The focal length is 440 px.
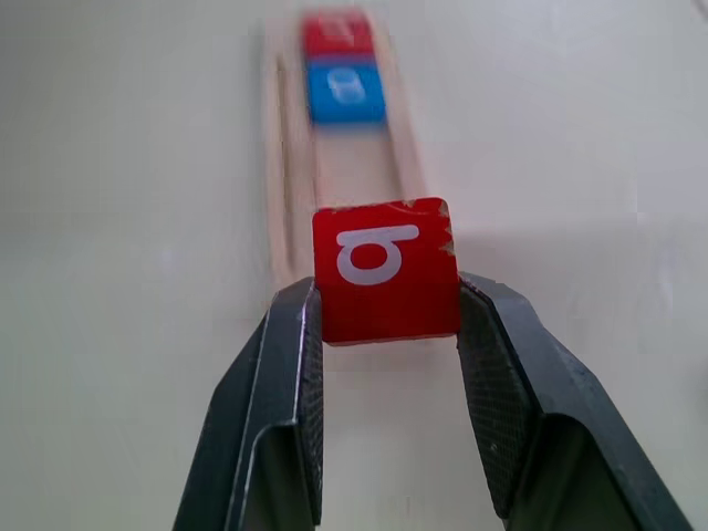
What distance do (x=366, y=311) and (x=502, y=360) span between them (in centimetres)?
3.6

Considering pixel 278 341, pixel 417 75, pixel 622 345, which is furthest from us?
pixel 417 75

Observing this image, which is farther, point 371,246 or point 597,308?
point 597,308

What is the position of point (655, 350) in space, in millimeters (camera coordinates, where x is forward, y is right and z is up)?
(135, 97, -27)

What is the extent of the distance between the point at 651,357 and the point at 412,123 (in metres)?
0.115

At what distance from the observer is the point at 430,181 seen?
0.160 m

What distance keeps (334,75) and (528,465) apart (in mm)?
159

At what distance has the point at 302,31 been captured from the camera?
191 mm

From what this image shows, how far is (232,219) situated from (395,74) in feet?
0.307

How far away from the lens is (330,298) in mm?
98

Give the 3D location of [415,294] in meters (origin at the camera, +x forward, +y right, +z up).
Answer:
(0.095, 0.015, -0.007)

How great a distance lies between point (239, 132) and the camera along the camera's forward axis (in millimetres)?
162

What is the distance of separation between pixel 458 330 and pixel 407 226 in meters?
0.026

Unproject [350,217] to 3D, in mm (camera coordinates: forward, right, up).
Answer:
(101, 1, 11)

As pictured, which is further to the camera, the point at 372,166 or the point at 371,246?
the point at 372,166

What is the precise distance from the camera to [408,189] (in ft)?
0.519

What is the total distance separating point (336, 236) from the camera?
10.1 centimetres

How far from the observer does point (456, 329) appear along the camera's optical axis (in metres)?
0.094

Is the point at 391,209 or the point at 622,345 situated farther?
the point at 622,345

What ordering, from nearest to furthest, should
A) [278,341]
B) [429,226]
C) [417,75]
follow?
[278,341], [429,226], [417,75]

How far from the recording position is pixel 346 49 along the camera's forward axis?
183 millimetres

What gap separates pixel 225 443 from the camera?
0.057 meters

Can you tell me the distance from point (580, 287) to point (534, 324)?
8.7cm
